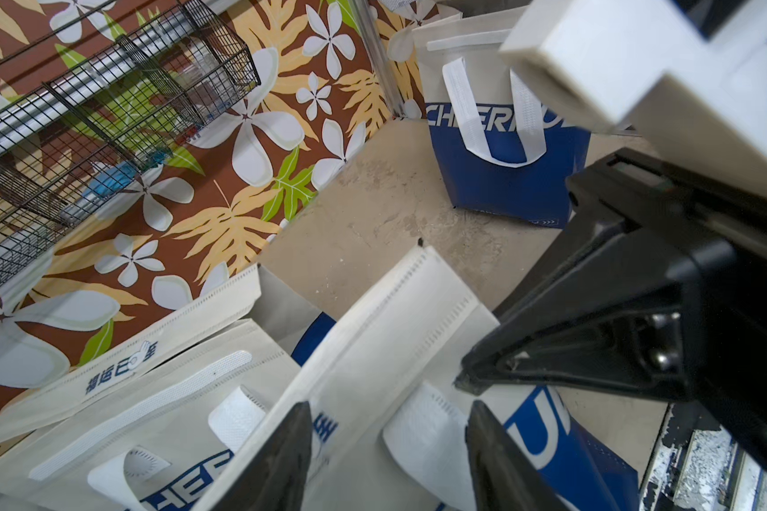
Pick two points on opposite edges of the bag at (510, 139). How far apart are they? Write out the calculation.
Actual size ~ 24.8 cm
Edge pixels: (486, 14), (526, 220)
Size in pixels = sqrt((526 - 486)**2 + (220 - 14)**2) = 210 px
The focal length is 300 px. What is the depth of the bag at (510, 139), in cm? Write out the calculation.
Depth = focal length * actual size / size in pixels = 300 * 24.8 / 210 = 35.4 cm
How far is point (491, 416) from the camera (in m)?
0.09
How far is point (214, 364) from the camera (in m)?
0.17
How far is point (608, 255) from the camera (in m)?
0.10
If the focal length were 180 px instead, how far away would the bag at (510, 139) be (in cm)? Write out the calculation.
Depth = focal length * actual size / size in pixels = 180 * 24.8 / 210 = 21.3 cm
